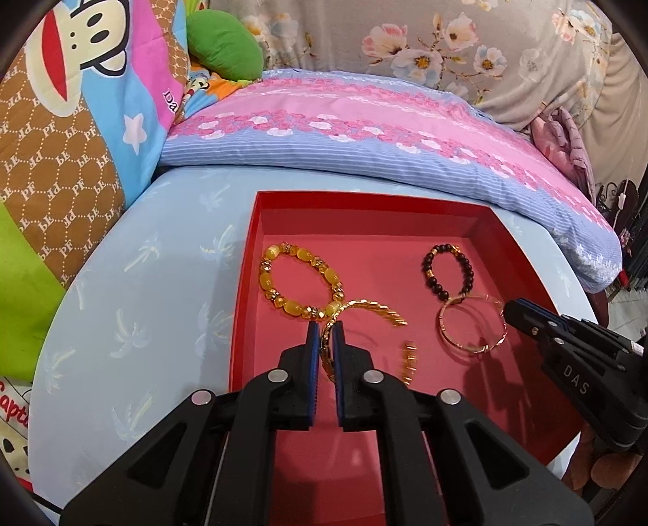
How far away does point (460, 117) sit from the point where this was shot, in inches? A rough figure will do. That's 25 in.
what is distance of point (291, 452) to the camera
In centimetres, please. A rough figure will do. Close to 12 cm.
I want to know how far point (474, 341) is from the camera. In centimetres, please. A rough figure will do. About 17 cm.
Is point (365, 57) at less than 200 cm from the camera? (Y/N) Y
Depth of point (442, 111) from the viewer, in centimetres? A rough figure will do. About 65 cm.
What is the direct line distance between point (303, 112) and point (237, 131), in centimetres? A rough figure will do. It comes to 15 cm.
